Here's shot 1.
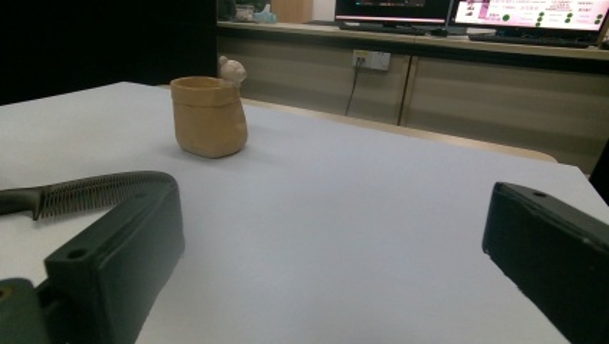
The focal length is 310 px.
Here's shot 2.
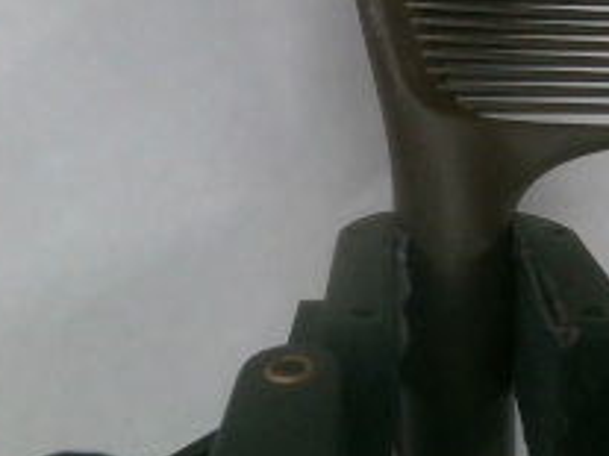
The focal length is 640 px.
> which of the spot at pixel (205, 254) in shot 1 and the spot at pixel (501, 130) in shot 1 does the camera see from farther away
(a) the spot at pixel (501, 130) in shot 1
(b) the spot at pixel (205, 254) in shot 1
a
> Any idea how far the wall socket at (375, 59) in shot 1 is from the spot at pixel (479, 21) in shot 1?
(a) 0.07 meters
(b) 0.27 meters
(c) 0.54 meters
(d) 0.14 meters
c
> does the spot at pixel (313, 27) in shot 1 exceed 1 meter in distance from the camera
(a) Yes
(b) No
a
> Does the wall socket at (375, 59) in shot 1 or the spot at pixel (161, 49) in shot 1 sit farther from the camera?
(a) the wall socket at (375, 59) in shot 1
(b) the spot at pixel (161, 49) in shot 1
a
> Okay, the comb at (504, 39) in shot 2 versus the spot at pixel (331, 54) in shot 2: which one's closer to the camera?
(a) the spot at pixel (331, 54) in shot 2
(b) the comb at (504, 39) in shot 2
b
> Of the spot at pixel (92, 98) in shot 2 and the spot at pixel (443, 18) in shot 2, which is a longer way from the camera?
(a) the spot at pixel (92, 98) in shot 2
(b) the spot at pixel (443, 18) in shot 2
a
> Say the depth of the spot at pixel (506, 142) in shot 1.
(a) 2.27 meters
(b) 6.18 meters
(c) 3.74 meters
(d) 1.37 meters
d
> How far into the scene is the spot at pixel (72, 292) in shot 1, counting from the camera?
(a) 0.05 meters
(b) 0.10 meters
a
